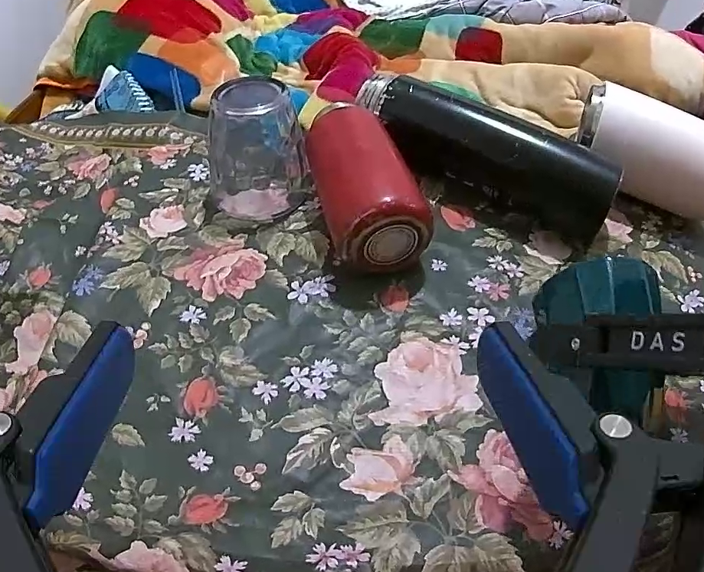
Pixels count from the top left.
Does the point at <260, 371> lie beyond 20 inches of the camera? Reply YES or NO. NO
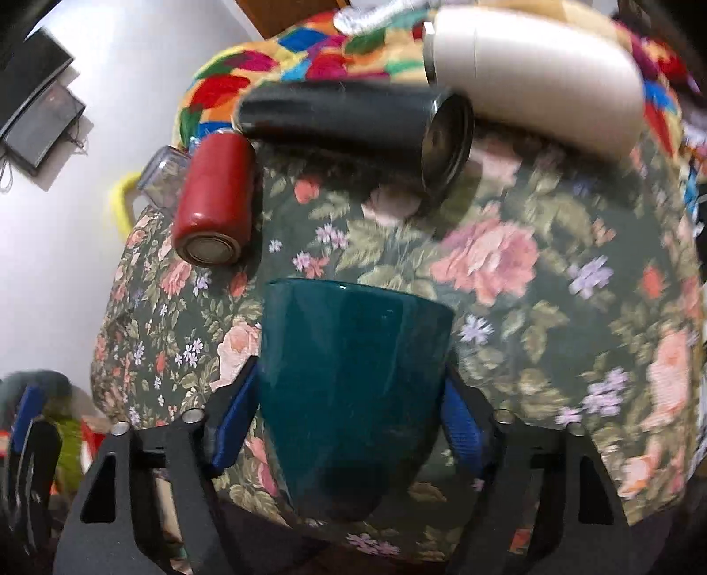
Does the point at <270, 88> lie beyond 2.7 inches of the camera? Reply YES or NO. YES
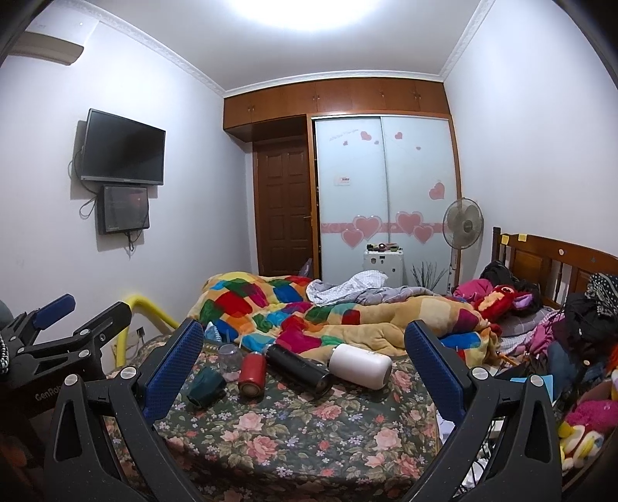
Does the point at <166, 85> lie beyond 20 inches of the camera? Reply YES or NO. YES
